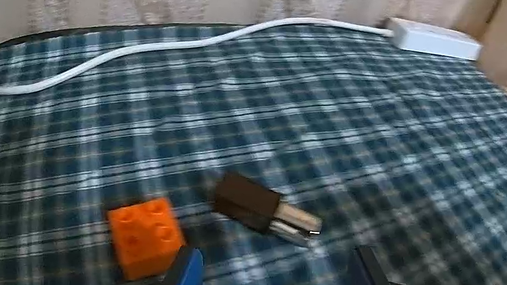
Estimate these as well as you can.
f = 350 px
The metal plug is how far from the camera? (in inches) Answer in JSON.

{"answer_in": 7.0}

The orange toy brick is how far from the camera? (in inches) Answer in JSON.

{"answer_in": 5.9}

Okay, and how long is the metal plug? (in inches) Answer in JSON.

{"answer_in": 2.4}

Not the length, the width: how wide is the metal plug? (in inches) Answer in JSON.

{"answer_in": 0.9}

